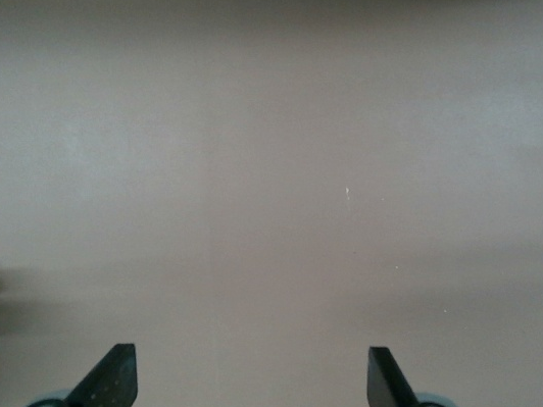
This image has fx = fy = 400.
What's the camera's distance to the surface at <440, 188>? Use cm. About 58.1 centimetres.
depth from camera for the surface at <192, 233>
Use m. I'd say 0.597 metres.
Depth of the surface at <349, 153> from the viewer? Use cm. Maybe 58.4 centimetres.
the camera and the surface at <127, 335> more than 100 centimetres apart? No
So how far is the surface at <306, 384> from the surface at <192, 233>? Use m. Close to 0.291 metres.
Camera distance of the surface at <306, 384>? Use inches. Roughly 23.6 inches from the viewpoint.
